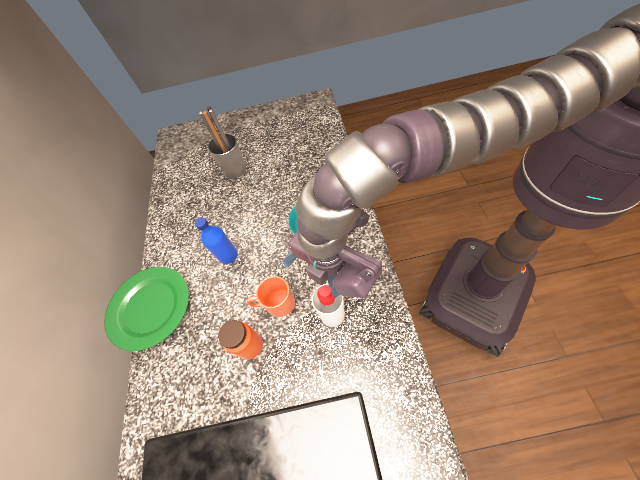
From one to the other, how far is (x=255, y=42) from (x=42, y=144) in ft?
7.965

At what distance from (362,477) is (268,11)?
3349 millimetres

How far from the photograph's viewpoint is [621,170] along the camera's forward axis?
0.662 m

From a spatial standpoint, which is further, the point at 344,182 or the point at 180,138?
the point at 180,138

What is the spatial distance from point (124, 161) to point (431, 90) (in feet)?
7.777

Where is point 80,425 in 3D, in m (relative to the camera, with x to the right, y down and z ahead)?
(-0.784, 0.607, 1.019)

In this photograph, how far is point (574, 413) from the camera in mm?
1417

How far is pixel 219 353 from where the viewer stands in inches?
33.71

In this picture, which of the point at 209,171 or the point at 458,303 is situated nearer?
the point at 209,171

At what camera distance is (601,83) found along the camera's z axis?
43.3cm

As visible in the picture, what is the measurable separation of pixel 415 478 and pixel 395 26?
11.854 feet

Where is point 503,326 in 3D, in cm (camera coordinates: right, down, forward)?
(85.7, 40.4, 145.3)

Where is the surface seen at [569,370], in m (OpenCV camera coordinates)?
(1.205, 0.630, 1.503)

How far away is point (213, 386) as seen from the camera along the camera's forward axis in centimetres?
81.5

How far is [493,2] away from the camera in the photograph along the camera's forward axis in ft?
10.076

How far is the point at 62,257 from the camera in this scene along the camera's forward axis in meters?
1.100

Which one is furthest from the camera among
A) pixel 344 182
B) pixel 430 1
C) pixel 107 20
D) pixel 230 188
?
pixel 430 1

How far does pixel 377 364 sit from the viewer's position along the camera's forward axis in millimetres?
792

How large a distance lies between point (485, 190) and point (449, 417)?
1403 millimetres

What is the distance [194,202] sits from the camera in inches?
45.00

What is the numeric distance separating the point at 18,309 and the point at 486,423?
72.87 inches

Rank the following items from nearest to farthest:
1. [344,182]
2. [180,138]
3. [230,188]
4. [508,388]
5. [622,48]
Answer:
[344,182] < [622,48] < [230,188] < [180,138] < [508,388]
